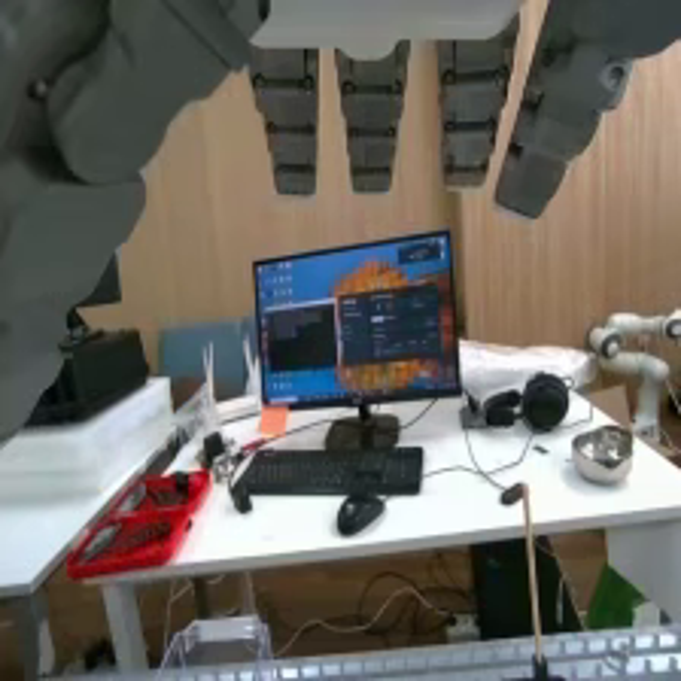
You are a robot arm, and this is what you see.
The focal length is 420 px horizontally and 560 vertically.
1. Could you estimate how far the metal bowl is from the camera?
0.832m.
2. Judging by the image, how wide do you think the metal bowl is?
0.110m.
